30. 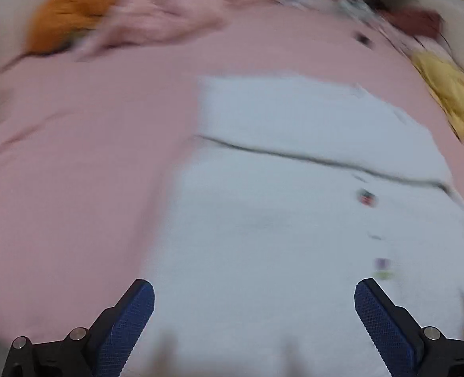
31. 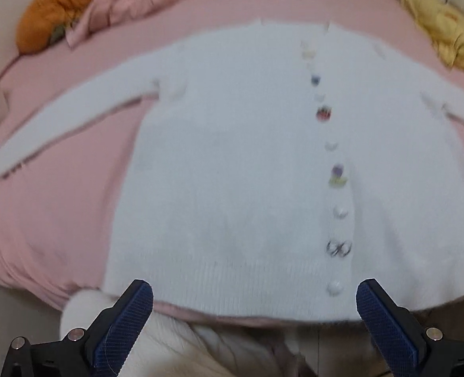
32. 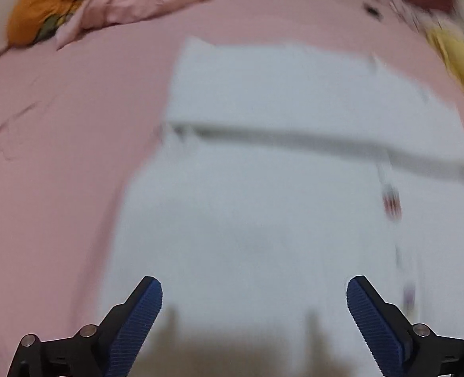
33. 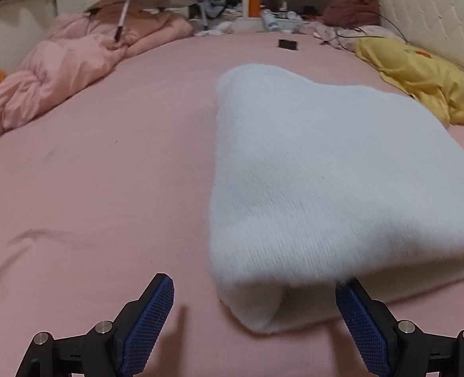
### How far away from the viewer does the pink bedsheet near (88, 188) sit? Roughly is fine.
221 millimeters

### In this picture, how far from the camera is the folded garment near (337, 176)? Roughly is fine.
98 millimeters

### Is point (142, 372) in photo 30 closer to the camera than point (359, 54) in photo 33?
yes

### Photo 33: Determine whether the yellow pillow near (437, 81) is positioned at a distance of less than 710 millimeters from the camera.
yes

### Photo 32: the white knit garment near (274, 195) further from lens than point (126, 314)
yes

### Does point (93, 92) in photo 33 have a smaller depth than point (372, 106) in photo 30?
no

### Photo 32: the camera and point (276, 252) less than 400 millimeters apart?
yes

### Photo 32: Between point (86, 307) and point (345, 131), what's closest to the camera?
point (86, 307)

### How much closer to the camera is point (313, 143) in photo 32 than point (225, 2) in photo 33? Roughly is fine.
946 millimeters

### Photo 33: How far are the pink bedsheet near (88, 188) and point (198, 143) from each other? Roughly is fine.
128 millimeters

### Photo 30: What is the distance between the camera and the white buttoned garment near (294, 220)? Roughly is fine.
251 millimeters

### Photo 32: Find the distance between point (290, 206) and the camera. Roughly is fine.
201 millimeters

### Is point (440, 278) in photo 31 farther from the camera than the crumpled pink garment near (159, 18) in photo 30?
no

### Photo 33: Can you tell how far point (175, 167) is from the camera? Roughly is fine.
235 millimeters

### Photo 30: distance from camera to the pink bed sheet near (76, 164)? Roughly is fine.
281 millimeters

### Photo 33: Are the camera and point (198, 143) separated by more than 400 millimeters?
no

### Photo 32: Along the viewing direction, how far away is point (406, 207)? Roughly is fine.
202 millimeters

